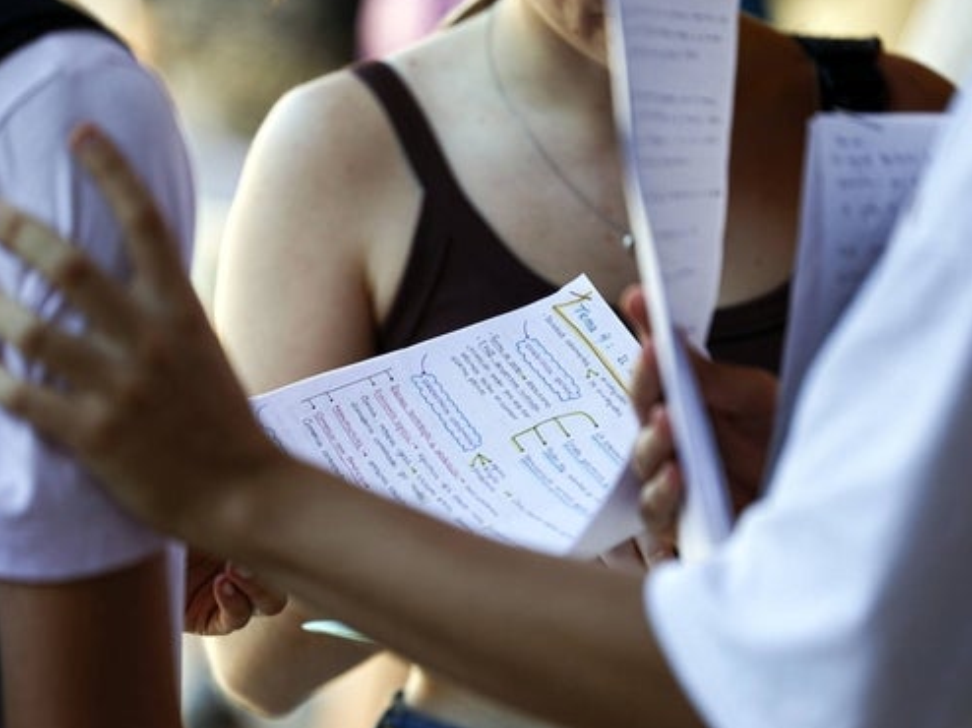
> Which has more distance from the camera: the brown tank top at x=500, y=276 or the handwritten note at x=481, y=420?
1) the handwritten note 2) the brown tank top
2
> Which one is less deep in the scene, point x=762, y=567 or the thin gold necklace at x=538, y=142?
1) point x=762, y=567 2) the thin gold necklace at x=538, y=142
1
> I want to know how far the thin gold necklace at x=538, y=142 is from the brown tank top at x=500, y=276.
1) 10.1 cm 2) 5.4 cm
1
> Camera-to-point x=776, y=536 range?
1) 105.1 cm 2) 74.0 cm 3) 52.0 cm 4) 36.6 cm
1
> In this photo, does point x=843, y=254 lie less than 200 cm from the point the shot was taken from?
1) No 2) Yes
2
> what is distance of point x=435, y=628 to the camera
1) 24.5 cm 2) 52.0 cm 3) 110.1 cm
3
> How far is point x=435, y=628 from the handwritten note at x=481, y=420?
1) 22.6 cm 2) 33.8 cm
1
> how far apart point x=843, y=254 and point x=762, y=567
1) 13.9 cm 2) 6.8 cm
1
